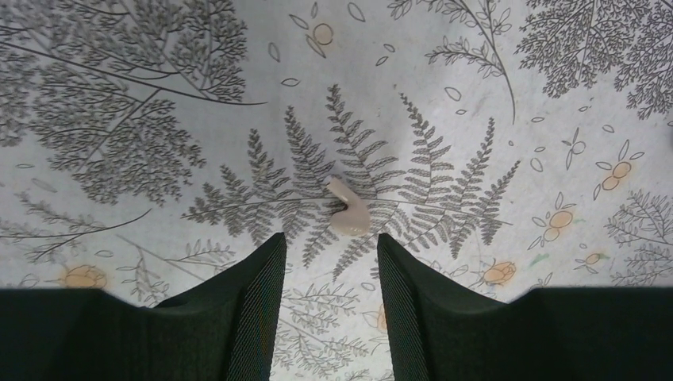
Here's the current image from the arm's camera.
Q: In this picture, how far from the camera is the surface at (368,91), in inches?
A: 5.4 inches
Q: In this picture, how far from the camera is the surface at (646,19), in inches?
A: 5.4 inches
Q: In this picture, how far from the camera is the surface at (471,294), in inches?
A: 3.2 inches
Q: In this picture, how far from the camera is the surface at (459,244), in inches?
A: 7.2 inches
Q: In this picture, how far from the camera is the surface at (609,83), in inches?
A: 5.8 inches
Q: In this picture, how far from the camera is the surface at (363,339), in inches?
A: 8.3 inches
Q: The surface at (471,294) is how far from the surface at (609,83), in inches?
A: 5.2 inches
